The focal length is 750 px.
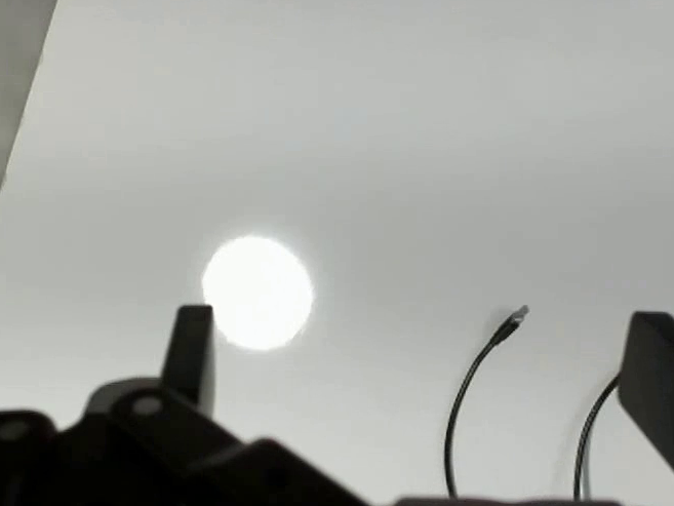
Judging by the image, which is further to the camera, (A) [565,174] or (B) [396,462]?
(B) [396,462]

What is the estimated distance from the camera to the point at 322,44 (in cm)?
45.5

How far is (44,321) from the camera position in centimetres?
58.8

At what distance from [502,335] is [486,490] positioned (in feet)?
0.40

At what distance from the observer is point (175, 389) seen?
0.402ft

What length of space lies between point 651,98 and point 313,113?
192 mm

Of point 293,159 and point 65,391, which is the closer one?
point 293,159

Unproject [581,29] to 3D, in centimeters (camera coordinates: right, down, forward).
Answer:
(13.1, -12.1, 41.6)

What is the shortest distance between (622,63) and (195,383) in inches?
14.32

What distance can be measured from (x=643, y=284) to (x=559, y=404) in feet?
0.32

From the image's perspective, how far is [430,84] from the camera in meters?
0.45

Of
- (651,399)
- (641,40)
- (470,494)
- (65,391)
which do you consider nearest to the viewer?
(651,399)

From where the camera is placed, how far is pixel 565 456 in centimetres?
50.7

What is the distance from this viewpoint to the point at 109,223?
1.768ft

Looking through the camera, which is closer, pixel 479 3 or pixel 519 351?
pixel 479 3

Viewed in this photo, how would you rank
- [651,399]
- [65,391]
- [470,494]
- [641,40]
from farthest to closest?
[65,391]
[470,494]
[641,40]
[651,399]

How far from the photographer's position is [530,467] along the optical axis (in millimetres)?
516

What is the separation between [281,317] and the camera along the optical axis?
20.73 inches

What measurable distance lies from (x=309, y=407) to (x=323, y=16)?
272 mm

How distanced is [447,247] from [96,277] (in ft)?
0.87

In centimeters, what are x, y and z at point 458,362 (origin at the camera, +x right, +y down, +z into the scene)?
(7.9, 7.2, 50.3)

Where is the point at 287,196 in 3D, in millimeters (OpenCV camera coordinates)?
(-33, -37, 494)

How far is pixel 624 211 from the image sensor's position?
442mm
